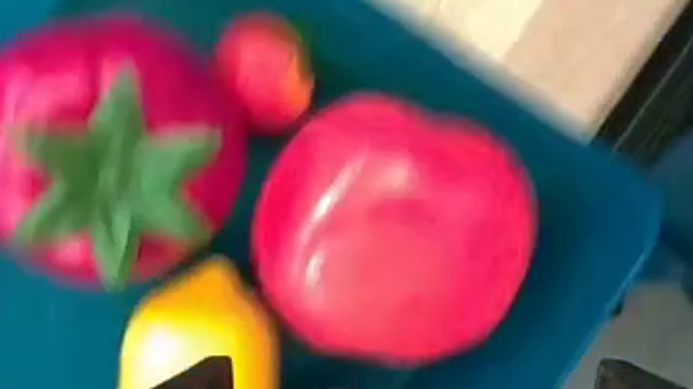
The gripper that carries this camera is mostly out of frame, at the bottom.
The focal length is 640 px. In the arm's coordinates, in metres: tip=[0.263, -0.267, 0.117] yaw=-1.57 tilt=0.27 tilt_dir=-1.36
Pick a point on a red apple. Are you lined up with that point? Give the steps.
Red apple: pixel (393, 226)
Where the gripper would land: (306, 274)
Offset right in the picture ≈ 0.023 m
Offset up in the picture ≈ 0.013 m
Picture right, in the arm's axes = (cos(yaw), sin(yaw)) = (cos(-1.57), sin(-1.57)) = (0.001, -1.000)
Picture up, in the arm's axes = (-sin(yaw), cos(yaw)) = (1.000, 0.001)
Move = offset right * picture right + offset up * picture up = 0.023 * (0.001, -1.000) + 0.013 * (1.000, 0.001) = (0.013, -0.023) m
Goal = tip + move = (0.263, -0.267) + (0.013, -0.023) = (0.276, -0.290) m
Length of the move = sqrt(0.013^2 + (-0.023)^2) = 0.026 m
Lined up (within 0.02 m)? 0.026 >= 0.02, so no
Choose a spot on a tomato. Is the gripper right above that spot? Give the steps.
Tomato: pixel (105, 148)
Where the gripper would land: (306, 274)
Offset right in the picture ≈ -0.048 m
Offset up in the picture ≈ 0.036 m
Picture right, in the arm's axes = (cos(yaw), sin(yaw)) = (cos(-1.57), sin(-1.57)) = (0.001, -1.000)
Picture up, in the arm's axes = (-sin(yaw), cos(yaw)) = (1.000, 0.001)
Move = offset right * picture right + offset up * picture up = -0.048 * (0.001, -1.000) + 0.036 * (1.000, 0.001) = (0.036, 0.048) m
Goal = tip + move = (0.263, -0.267) + (0.036, 0.048) = (0.299, -0.219) m
Length of the move = sqrt(0.036^2 + 0.048^2) = 0.060 m
Lined up (within 0.02 m)? 0.060 >= 0.02, so no
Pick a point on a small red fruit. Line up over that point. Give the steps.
Small red fruit: pixel (267, 67)
Where the gripper would land: (306, 274)
Offset right in the picture ≈ -0.005 m
Offset up in the picture ≈ 0.054 m
Picture right, in the arm's axes = (cos(yaw), sin(yaw)) = (cos(-1.57), sin(-1.57)) = (0.001, -1.000)
Picture up, in the arm's axes = (-sin(yaw), cos(yaw)) = (1.000, 0.001)
Move = offset right * picture right + offset up * picture up = -0.005 * (0.001, -1.000) + 0.054 * (1.000, 0.001) = (0.054, 0.005) m
Goal = tip + move = (0.263, -0.267) + (0.054, 0.005) = (0.317, -0.262) m
Length of the move = sqrt(0.054^2 + 0.005^2) = 0.054 m
Lined up before the move (within 0.02 m)? 0.054 >= 0.02, so no
